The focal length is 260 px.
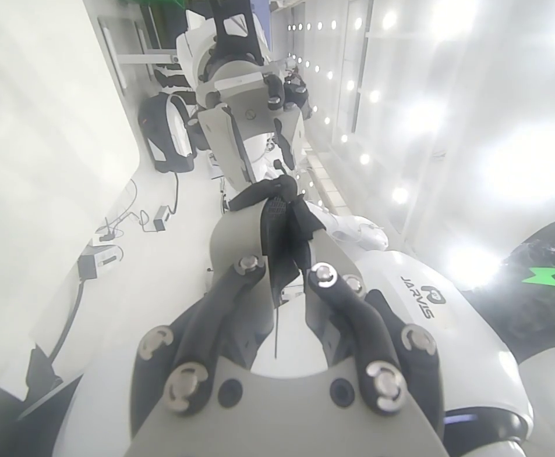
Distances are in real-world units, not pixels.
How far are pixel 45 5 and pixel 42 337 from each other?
1319 millimetres

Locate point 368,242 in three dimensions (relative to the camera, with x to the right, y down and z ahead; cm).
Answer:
(21.9, 2.9, 60.5)

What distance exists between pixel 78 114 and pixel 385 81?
610.6 centimetres

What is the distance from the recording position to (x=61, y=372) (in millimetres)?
1335

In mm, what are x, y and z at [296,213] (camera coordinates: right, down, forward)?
(10, -8, 124)

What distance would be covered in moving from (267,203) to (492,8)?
507.5cm

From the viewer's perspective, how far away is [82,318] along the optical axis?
58.37 inches

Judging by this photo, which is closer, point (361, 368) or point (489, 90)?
point (361, 368)

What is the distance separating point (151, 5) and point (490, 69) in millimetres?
4187

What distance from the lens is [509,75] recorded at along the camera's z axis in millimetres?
3029

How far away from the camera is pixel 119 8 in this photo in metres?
1.996

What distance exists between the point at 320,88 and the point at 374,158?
283.7cm

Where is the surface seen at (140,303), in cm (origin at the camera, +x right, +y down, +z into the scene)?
(-103.1, 55.7, 211.2)

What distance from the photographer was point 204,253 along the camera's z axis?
13.506 feet

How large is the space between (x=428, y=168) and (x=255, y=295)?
5336 millimetres

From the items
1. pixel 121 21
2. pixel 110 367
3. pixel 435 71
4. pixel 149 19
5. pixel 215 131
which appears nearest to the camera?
pixel 215 131

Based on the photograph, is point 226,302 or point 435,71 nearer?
point 226,302

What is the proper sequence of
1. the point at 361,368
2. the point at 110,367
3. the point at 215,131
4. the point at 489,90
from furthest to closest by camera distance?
1. the point at 489,90
2. the point at 110,367
3. the point at 215,131
4. the point at 361,368

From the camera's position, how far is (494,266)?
471 millimetres

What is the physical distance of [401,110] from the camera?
189.90 inches

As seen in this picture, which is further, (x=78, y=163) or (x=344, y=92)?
(x=344, y=92)

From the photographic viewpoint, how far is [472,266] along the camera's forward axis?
13.191 ft

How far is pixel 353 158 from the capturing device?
6517 millimetres
